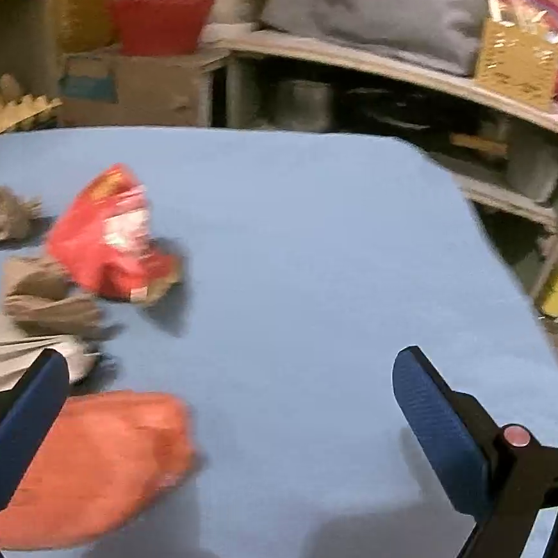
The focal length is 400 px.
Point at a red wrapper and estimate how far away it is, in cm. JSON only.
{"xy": [105, 237], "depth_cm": 21.4}
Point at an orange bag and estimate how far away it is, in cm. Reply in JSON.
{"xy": [98, 464], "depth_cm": 14.0}
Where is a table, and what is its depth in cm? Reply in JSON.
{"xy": [323, 251], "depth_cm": 27.2}
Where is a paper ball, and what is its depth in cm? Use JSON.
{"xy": [6, 214], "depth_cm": 25.6}
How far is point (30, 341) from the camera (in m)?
0.181
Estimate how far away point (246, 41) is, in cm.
67.2
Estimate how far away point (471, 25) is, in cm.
54.4
